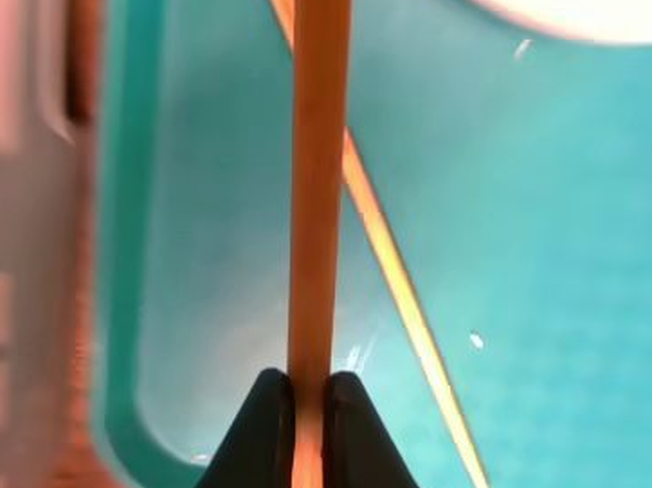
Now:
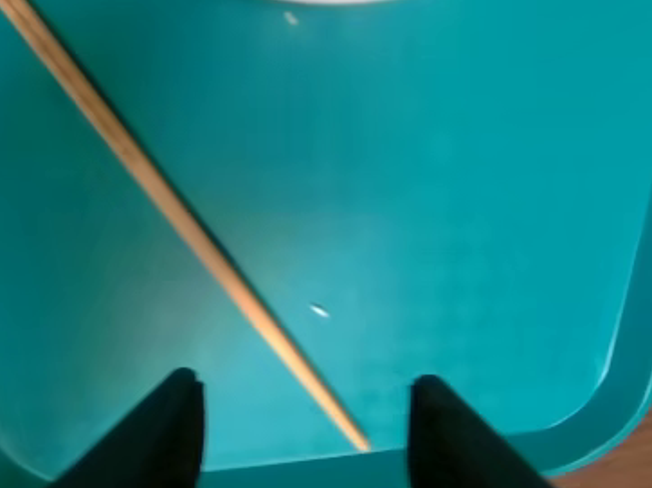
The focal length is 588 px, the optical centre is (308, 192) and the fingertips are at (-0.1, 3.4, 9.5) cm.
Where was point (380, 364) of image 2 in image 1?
[520, 411]
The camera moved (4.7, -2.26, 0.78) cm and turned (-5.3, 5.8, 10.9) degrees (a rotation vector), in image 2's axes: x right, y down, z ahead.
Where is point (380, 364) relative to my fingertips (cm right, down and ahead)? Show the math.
In image 1: (520, 411)
Lens distortion: small
With the camera's turn undone = (520, 411) rotated by (5.3, -5.8, -10.9) degrees = (481, 310)
Shift in x = 481 - 380 = 101 px
Pixels from centre = 481 - 308 = 173 px
Depth = (focal length * move right - pixels from centre * move ahead) / shift = (588 * 4.7 - 173 * 0.78) / 101 = (2763.6 - 134.94) / 101 = 2628.66 / 101 = 26.0 cm
Right of the camera = (x - centre x) * depth / focal length = (380 - 308) * 26.0 / 588 = 3.2 cm
Down from the camera = (y - centre y) * depth / focal length = (364 - 192) * 26.0 / 588 = 7.6 cm
Offset = (right, down, depth) - fingertips = (3.2, 7.6, 26.0) - (-0.1, 3.4, 9.5) = (3.3, 4.2, 16.5) cm
Between the fingers? no
